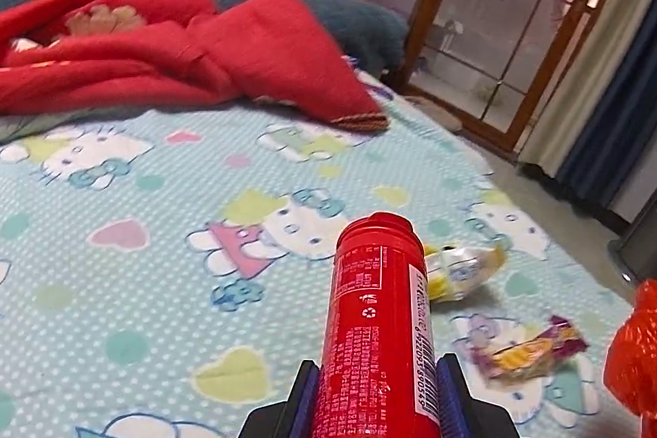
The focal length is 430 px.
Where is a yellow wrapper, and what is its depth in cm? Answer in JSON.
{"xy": [464, 269], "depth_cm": 26.5}
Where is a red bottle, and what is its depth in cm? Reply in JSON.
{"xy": [377, 358], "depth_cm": 11.0}
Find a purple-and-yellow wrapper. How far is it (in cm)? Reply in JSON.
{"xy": [529, 350], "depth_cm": 25.4}
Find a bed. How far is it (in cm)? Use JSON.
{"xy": [29, 316], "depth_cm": 16.5}
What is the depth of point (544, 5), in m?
1.855
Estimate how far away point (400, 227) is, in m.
0.155
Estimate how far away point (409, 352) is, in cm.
11.3
